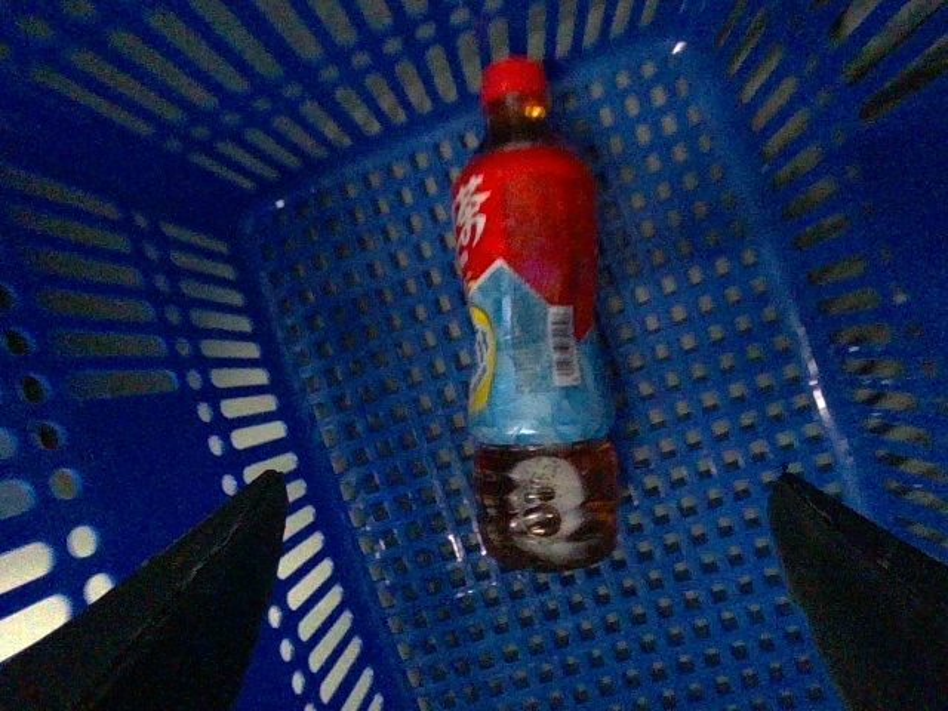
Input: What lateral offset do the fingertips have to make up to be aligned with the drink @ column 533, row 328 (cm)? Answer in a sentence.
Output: The side offset from the fingertips to the drink @ column 533, row 328 works out to 1.7cm right.
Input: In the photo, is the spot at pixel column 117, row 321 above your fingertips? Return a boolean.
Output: True.
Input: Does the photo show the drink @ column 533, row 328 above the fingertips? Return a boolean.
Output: True.
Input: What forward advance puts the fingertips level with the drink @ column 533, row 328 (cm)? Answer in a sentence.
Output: Looking down the gripper's axis, the fingertips are behind the drink @ column 533, row 328 by 14.6cm.
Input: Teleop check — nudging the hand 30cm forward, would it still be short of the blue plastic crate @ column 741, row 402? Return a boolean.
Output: false
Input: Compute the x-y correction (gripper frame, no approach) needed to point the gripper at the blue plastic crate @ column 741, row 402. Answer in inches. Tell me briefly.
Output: Move the gripper 4.9in right and 3.7in down.
